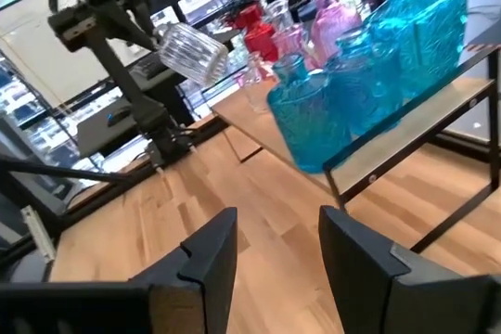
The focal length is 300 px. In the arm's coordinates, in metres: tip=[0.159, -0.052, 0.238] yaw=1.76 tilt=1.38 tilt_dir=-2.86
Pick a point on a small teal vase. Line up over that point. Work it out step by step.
Small teal vase: at (425, 22)
Where the gripper would land: below the picture
Error right in the picture ≈ 0.144 m
Error up in the picture ≈ 0.207 m
Picture right, in the arm's axes = (cos(yaw), sin(yaw)) = (cos(1.76), sin(1.76)) = (-0.188, 0.982)
Picture up, in the arm's axes = (-sin(yaw), cos(yaw)) = (-0.982, -0.188)
Move = error right × picture right + error up × picture up = 0.144 × (-0.188, 0.982) + 0.207 × (-0.982, -0.188) = (-0.230, 0.102) m
New position = tip + move = (0.159, -0.052) + (-0.230, 0.102) = (-0.071, 0.050) m
Length of the move = √((-0.230)² + 0.102²) = 0.252 m
Lined up to begin with (within 0.02 m)? 0.252 ≥ 0.02, so no
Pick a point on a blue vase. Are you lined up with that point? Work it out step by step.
Blue vase: at (310, 117)
Where the gripper would land: below the picture
Error right in the picture ≈ 0.023 m
Error up in the picture ≈ 0.165 m
Picture right, in the arm's axes = (cos(yaw), sin(yaw)) = (cos(1.76), sin(1.76)) = (-0.188, 0.982)
Picture up, in the arm's axes = (-sin(yaw), cos(yaw)) = (-0.982, -0.188)
Move = error right × picture right + error up × picture up = 0.023 × (-0.188, 0.982) + 0.165 × (-0.982, -0.188) = (-0.166, -0.008) m
New position = tip + move = (0.159, -0.052) + (-0.166, -0.008) = (-0.007, -0.060) m
Length of the move = √((-0.166)² + (-0.008)²) = 0.166 m
Lined up (within 0.02 m)? 0.166 ≥ 0.02, so no
